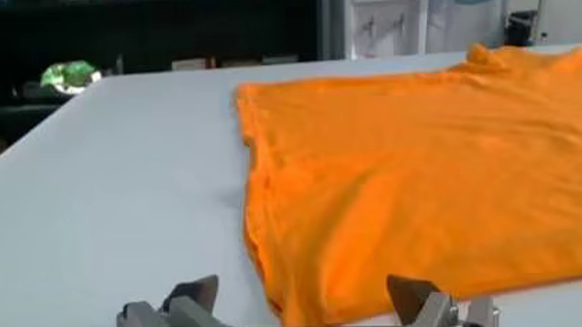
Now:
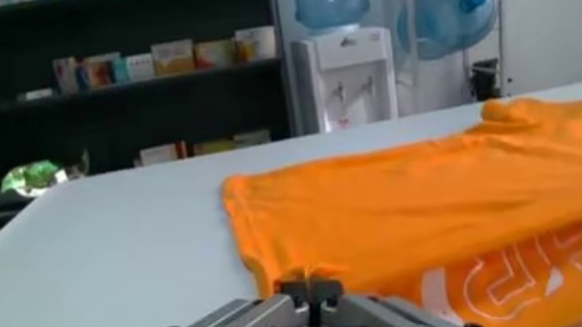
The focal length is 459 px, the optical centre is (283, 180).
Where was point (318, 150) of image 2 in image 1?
[329, 74]
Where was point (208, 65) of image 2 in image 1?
out of view
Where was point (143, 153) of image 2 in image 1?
[174, 64]
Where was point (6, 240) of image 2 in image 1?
[61, 116]
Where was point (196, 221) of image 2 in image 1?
[216, 117]
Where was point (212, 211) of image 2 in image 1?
[231, 112]
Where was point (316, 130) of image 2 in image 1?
[340, 59]
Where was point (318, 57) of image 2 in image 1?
out of view
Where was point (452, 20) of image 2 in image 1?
out of view
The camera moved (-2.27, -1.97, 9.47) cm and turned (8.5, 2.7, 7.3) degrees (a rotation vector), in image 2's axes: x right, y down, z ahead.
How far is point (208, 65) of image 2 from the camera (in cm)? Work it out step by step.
In image 1: out of view, so can't triangulate
Depth by eye ≈ 171.6 cm
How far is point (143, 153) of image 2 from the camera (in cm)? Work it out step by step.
In image 1: (174, 64)
Lens distortion: small
With the camera's turn undone = (174, 64) rotated by (-8.5, -2.7, -7.3) degrees = (144, 149)
Disparity in y = 149 − 153 = -4 px, too small to triangulate
Depth by eye ≈ 177.6 cm
